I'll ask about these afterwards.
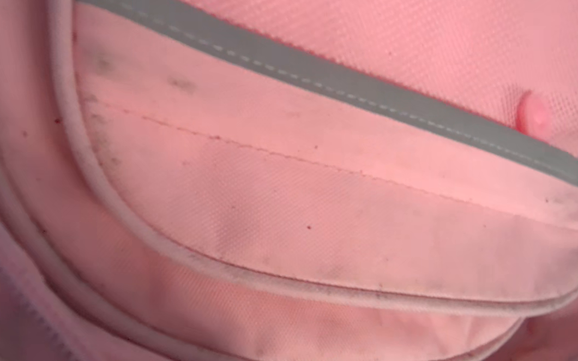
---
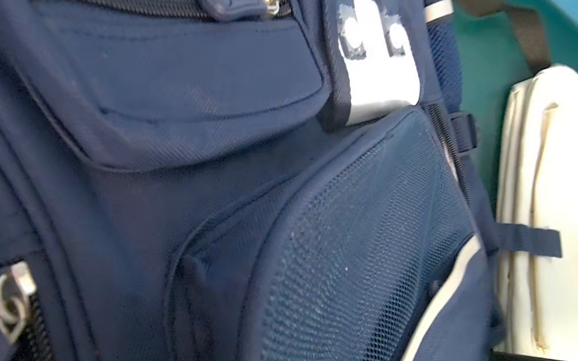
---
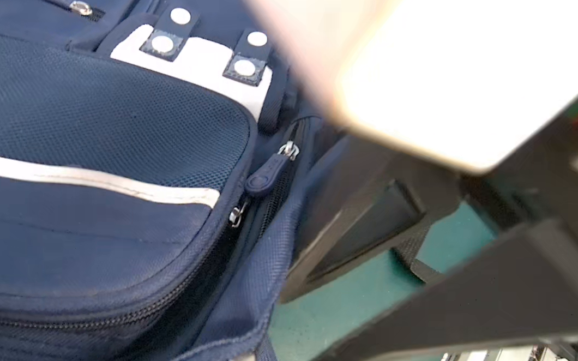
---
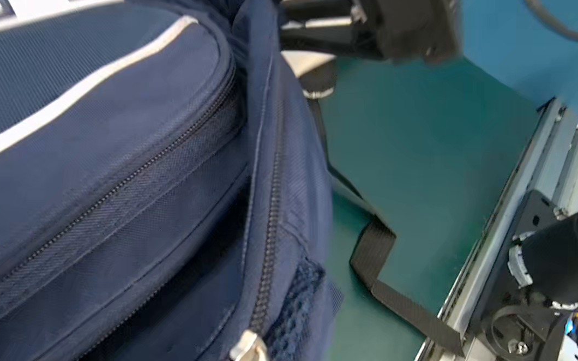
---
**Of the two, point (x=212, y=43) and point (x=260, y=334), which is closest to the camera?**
Point (x=260, y=334).

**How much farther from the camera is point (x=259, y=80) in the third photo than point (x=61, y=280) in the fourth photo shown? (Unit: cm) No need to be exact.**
10 centimetres.

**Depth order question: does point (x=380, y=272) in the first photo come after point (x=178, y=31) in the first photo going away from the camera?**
Yes.

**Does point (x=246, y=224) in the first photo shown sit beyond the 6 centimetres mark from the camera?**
Yes.

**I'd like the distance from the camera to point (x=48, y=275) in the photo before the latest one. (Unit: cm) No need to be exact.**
Around 12 centimetres.

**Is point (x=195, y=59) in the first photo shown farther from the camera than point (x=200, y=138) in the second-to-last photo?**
No.

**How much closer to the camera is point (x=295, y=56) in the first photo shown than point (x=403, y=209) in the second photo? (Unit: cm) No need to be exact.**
8 centimetres.

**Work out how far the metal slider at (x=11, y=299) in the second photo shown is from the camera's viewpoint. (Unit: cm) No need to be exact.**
Around 8 centimetres.

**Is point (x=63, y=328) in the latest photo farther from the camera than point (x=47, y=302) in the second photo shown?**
Yes.

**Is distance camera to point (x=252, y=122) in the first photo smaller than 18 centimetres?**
Yes.

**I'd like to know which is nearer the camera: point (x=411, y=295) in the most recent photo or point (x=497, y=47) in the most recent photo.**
Point (x=411, y=295) in the most recent photo.

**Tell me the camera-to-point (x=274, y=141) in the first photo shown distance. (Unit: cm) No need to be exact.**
Around 9 centimetres.

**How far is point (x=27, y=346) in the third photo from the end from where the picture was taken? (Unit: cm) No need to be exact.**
Around 9 centimetres.

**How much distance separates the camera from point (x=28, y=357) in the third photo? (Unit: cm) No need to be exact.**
Around 12 centimetres.

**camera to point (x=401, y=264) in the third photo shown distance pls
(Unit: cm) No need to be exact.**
Around 29 centimetres.

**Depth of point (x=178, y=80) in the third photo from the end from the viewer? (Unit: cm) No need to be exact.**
Around 11 centimetres.

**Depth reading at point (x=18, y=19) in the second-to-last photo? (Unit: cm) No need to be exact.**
Around 21 centimetres.

